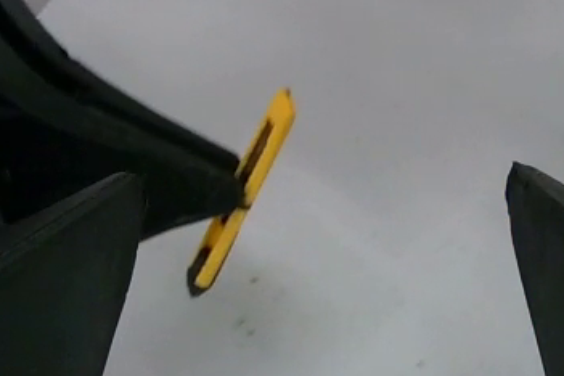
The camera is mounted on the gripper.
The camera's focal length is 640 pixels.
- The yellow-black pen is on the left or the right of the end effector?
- left
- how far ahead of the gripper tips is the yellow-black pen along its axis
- 0.058 metres
